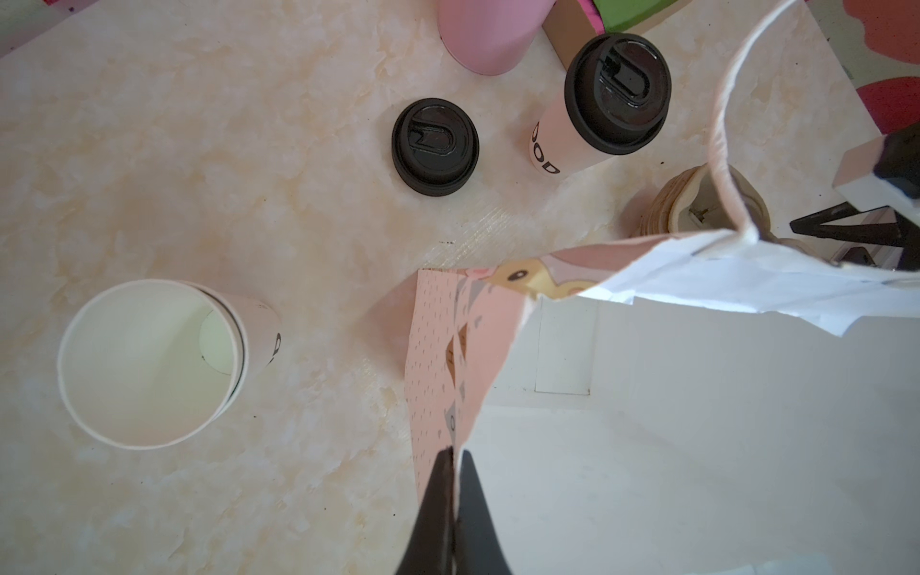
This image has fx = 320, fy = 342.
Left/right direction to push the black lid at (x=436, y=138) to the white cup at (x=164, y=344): left.
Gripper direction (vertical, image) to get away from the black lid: down.
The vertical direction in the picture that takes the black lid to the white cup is down.
